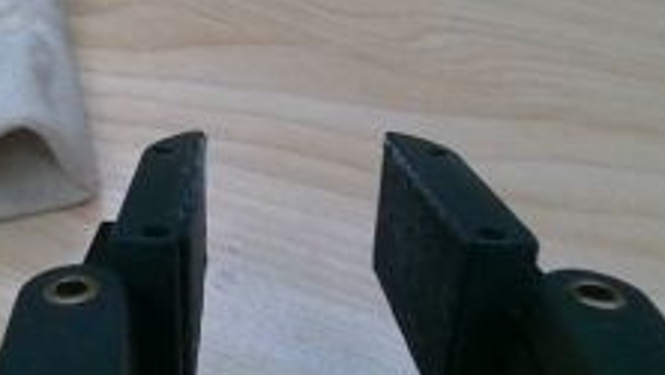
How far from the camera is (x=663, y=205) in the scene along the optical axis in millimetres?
188

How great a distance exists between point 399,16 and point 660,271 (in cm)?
10.9

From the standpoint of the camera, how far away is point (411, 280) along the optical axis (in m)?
0.089

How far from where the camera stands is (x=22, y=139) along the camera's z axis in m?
0.157

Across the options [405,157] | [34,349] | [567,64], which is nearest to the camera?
[34,349]

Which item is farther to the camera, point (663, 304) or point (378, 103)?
point (378, 103)

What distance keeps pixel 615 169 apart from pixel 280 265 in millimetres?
100

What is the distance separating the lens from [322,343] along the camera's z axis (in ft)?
0.489

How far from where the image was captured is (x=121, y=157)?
17.1 centimetres

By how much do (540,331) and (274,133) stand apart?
0.400 feet

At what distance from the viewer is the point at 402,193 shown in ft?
0.302

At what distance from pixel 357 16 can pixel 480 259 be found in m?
0.160

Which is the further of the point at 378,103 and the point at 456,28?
the point at 456,28

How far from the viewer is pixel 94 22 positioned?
0.203m

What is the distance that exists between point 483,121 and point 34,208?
0.421ft

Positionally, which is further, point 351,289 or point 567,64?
point 567,64

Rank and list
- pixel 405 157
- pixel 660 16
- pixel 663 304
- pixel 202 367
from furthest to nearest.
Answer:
pixel 660 16
pixel 663 304
pixel 202 367
pixel 405 157

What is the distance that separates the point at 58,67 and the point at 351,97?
3.37 inches

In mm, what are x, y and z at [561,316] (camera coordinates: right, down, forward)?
(22, 13, 69)

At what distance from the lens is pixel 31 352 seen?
5.7 centimetres

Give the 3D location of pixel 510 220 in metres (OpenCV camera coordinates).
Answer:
(0.020, 0.004, 0.079)

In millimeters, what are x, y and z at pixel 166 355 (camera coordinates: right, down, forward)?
(-19, 19, 74)

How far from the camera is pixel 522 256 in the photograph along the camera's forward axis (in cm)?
7.4
